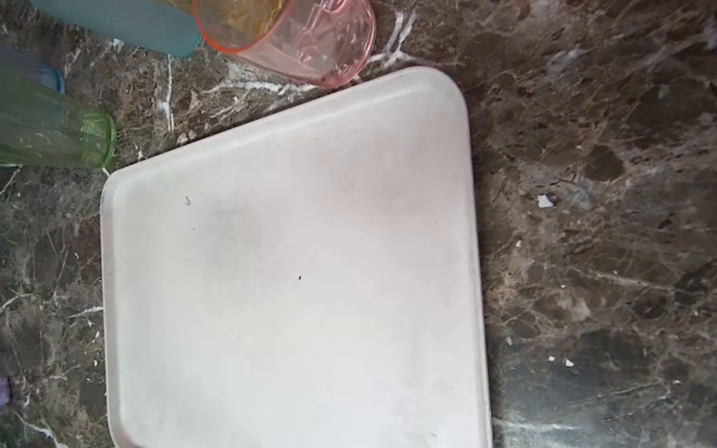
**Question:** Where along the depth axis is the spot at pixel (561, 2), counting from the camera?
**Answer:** It's roughly 9 inches from the lens.

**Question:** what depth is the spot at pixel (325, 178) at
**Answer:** Approximately 11 inches.

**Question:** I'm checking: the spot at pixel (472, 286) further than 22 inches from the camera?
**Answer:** No

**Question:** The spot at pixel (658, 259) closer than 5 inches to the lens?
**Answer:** No

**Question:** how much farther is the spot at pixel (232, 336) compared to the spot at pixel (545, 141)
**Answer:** Estimated 4 inches.

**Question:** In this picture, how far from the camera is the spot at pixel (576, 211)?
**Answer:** I'd estimate 8 inches.

